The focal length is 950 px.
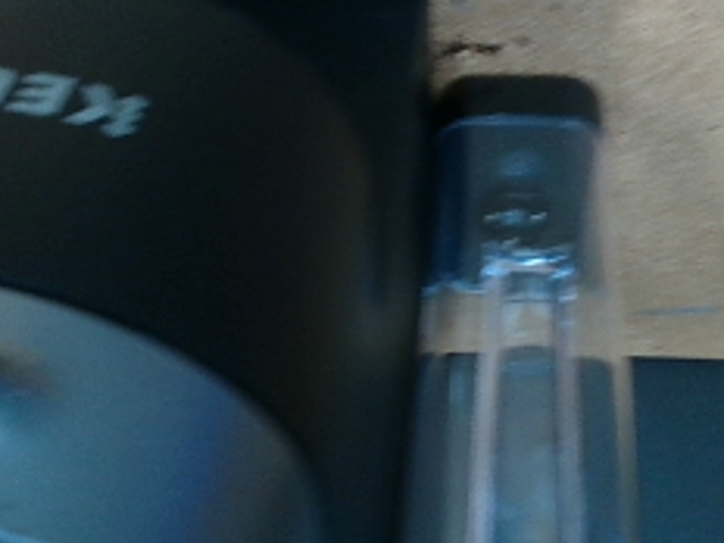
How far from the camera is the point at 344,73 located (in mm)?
333

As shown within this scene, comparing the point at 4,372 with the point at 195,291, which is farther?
the point at 195,291

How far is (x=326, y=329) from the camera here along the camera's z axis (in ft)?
0.591

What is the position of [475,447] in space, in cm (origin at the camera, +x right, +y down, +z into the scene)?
(3.1, 4.8, 26.3)

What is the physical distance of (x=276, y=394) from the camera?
15.9cm

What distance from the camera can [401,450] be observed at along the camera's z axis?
303 mm

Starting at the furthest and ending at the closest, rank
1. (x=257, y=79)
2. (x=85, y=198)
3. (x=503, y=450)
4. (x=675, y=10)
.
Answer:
1. (x=675, y=10)
2. (x=503, y=450)
3. (x=257, y=79)
4. (x=85, y=198)

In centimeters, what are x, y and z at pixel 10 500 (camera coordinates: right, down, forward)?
(-4.3, 2.8, 12.2)

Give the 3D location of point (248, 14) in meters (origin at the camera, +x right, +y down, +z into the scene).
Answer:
(-0.043, -0.098, 0.362)

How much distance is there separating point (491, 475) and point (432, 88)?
0.205m

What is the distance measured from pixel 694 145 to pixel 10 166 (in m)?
0.370

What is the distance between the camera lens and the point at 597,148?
410 millimetres

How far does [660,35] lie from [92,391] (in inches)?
13.44

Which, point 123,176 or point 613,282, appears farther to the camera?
point 613,282

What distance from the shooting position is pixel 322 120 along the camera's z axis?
198 mm

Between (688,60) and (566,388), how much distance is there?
0.208 metres

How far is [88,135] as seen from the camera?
0.157m

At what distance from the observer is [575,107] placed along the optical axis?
16.32 inches

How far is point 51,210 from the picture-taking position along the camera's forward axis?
0.147 metres

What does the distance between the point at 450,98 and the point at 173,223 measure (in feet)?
0.965

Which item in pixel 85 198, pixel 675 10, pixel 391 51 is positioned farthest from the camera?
pixel 675 10

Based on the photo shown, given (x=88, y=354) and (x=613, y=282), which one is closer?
(x=88, y=354)
